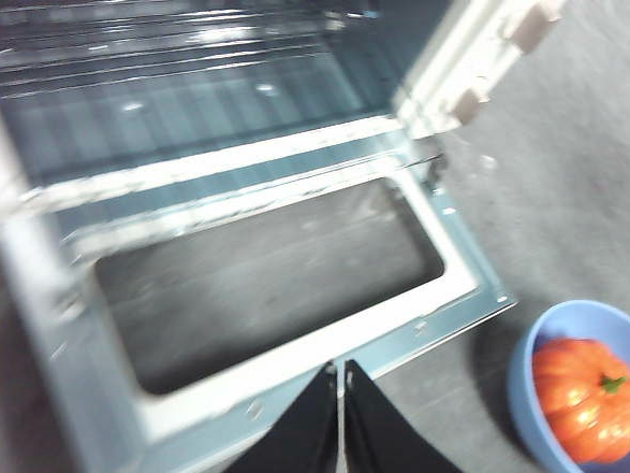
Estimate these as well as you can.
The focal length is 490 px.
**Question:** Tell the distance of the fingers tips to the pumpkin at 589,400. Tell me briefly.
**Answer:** The straight-line distance between the gripper tips and the pumpkin at 589,400 is 0.258 meters.

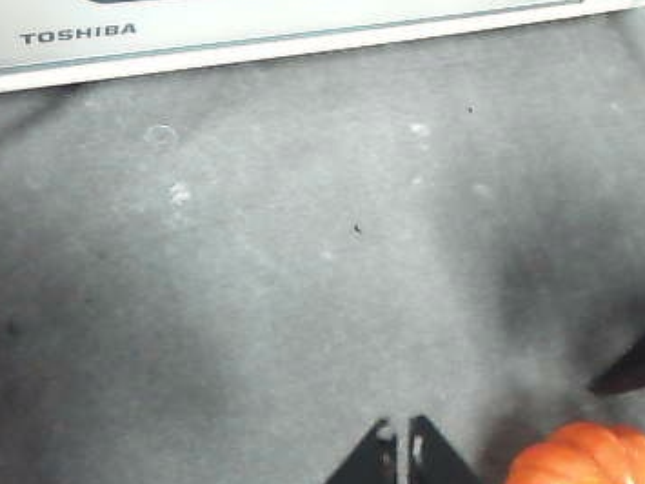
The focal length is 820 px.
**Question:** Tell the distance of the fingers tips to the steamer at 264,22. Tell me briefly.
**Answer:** The straight-line distance between the gripper tips and the steamer at 264,22 is 0.268 meters.

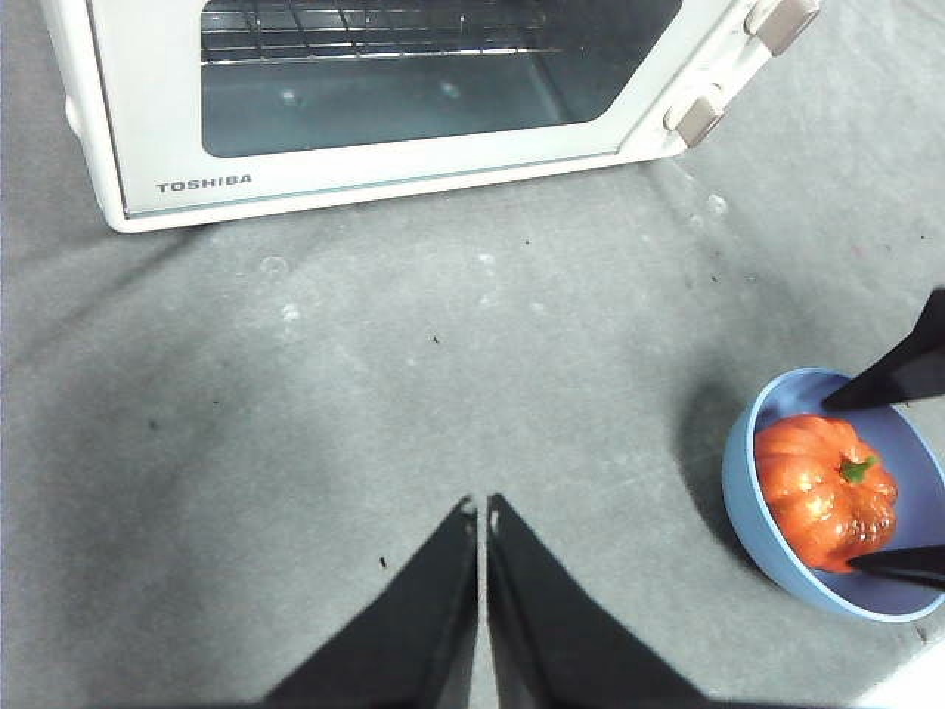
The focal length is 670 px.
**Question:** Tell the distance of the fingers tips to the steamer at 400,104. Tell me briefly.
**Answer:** The straight-line distance between the gripper tips and the steamer at 400,104 is 0.353 meters.

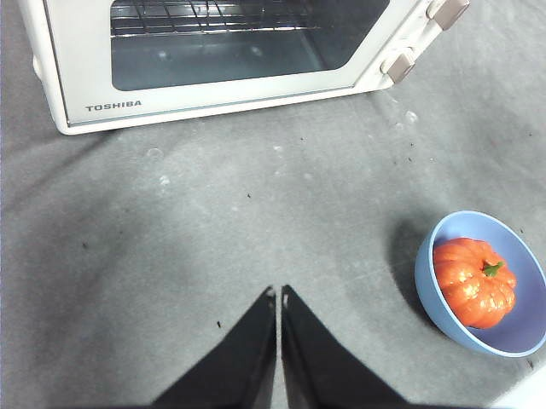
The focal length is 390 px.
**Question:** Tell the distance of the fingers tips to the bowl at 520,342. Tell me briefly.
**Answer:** The straight-line distance between the gripper tips and the bowl at 520,342 is 0.322 meters.

